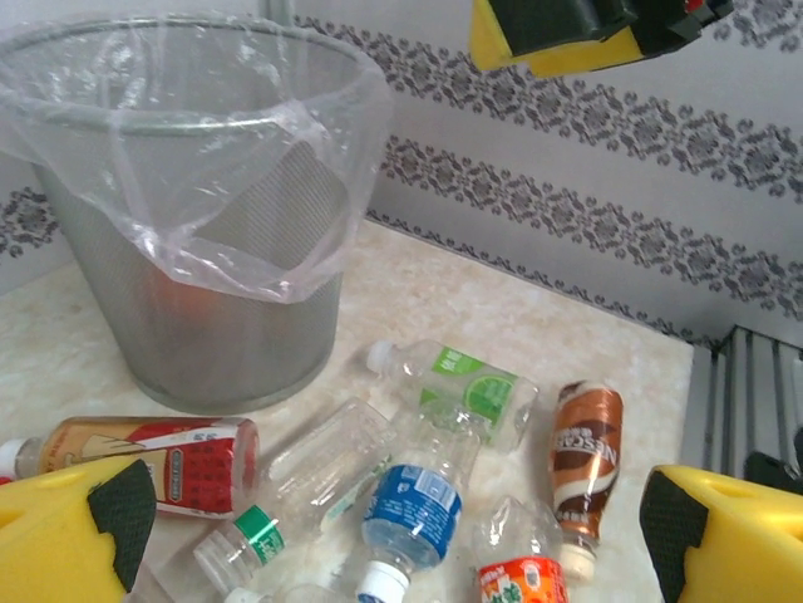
Prompt: So how long's the brown bottle at 586,436? [cm] Tell me briefly.
Response: around 16.1 cm

Prompt: camera to the blue-labelled bottle at 414,511 distance pls
[cm] Tell me briefly.
Response: Looks like 33.4 cm.

Prompt: Not the length, the width: how wide is the brown bottle at 586,436? [cm] Answer in a sentence.
Response: I'd estimate 4.7 cm.

Prompt: The brown bottle at 586,436 — depth? [cm] Answer in a sentence.
Response: The camera is 40.2 cm from the brown bottle at 586,436.

